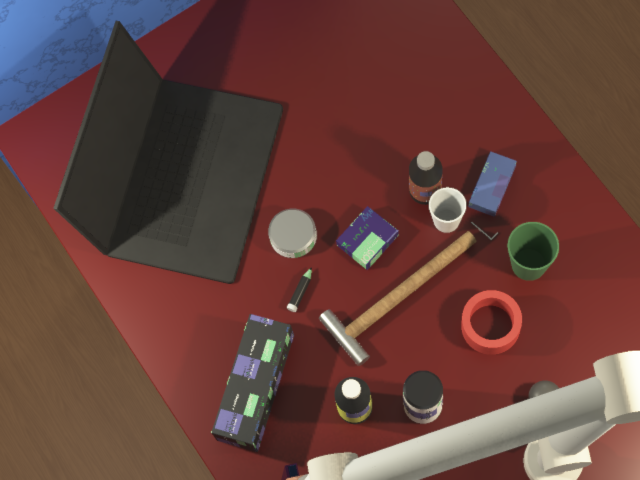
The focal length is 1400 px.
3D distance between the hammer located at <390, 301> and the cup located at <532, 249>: 0.27 m.
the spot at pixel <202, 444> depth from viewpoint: 2.42 m.
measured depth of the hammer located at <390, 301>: 2.46 m.
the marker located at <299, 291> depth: 2.48 m.
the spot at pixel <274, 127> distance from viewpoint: 2.60 m.
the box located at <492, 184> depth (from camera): 2.51 m.
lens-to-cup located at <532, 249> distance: 2.49 m.
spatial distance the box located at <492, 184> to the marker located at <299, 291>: 0.40 m.
